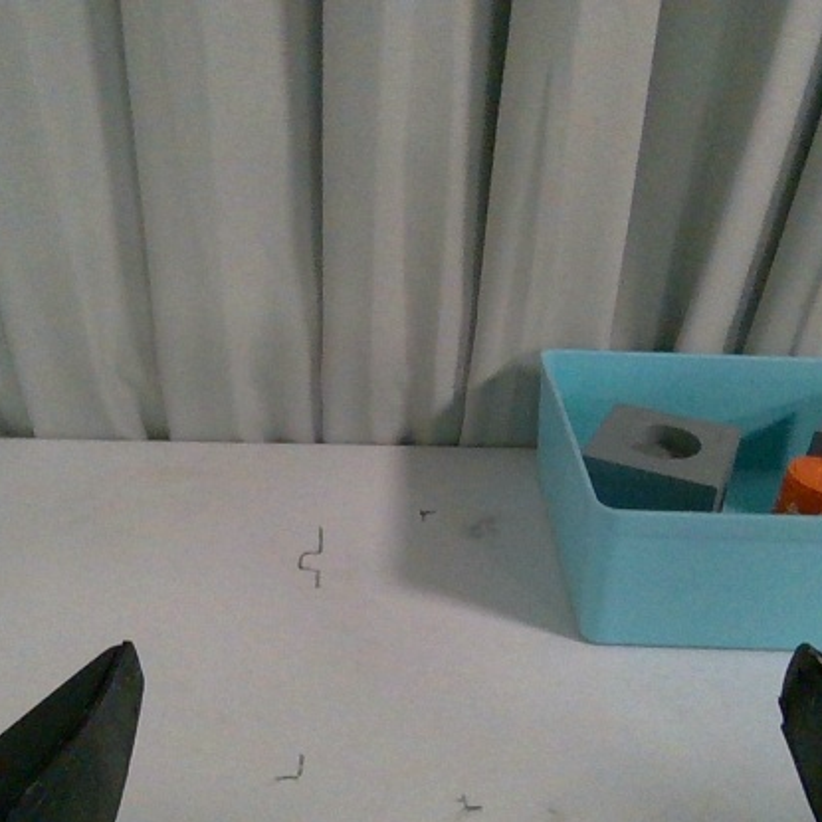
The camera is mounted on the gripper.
What is the projected distance from the fingertips to the blue box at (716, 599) along the approach direction? 28.4 cm
The blue box, relative to the gripper: left side or right side? right
